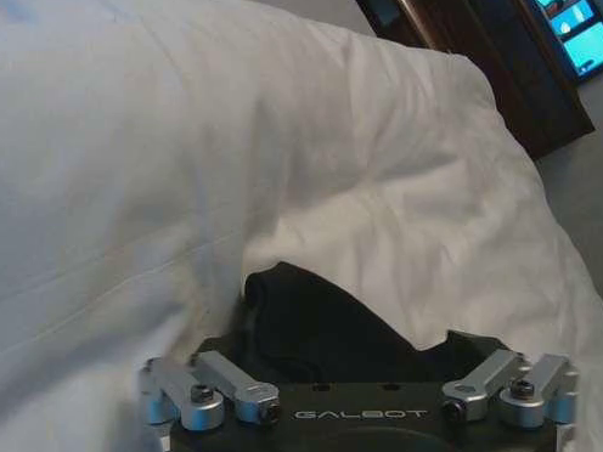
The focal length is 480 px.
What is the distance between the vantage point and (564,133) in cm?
255.0

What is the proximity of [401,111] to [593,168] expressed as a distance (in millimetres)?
3071

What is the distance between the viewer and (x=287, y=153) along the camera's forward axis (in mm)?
241

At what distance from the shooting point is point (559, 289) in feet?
2.47

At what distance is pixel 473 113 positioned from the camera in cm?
105.5

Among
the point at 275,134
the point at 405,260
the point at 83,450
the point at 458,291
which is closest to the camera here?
the point at 83,450

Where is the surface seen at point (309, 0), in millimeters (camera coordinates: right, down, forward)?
(18, -494, 1058)

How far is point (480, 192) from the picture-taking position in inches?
25.56

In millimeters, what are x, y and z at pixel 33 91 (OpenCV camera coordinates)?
(-69, -35, 126)

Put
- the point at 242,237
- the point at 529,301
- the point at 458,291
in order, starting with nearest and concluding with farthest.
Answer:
the point at 242,237
the point at 458,291
the point at 529,301

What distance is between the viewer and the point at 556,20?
2.79m

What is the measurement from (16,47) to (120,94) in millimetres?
28

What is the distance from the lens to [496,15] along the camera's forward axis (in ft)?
8.33

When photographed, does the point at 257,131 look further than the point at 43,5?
Yes

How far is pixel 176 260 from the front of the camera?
0.17m

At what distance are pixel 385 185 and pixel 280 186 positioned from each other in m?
0.22

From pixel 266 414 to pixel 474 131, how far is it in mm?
936

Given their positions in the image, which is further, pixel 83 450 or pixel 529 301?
pixel 529 301

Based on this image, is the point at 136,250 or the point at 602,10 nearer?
the point at 136,250

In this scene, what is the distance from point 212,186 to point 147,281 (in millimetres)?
43

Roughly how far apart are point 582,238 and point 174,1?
137.29 inches

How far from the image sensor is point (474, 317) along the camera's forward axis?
43.7cm

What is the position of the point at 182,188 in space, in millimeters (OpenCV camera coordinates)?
(-41, -13, 167)
